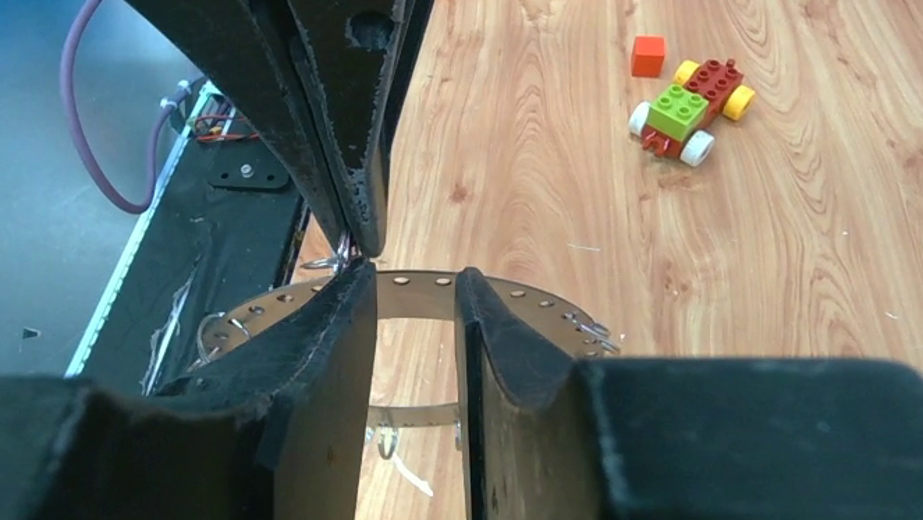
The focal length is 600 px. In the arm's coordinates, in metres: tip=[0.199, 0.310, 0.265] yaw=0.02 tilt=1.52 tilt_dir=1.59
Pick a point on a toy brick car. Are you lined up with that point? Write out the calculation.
Toy brick car: pixel (707, 91)
Going straight down, the gripper lands at: (414, 275)
Offset right in the picture ≈ 0.209 m
Offset up in the picture ≈ 0.280 m
Picture right, in the arm's axes = (cos(yaw), sin(yaw)) = (cos(0.02), sin(0.02)) = (1.000, 0.020)
Picture up, in the arm's axes = (-sin(yaw), cos(yaw)) = (-0.020, 1.000)
Move = offset right * picture right + offset up * picture up = 0.209 * (1.000, 0.020) + 0.280 * (-0.020, 1.000) = (0.203, 0.284) m
Goal = tip + move = (0.199, 0.310) + (0.203, 0.284) = (0.402, 0.594) m
Distance to move = sqrt(0.203^2 + 0.284^2) = 0.349 m
Lined up (within 0.02 m)? 0.349 >= 0.02, so no
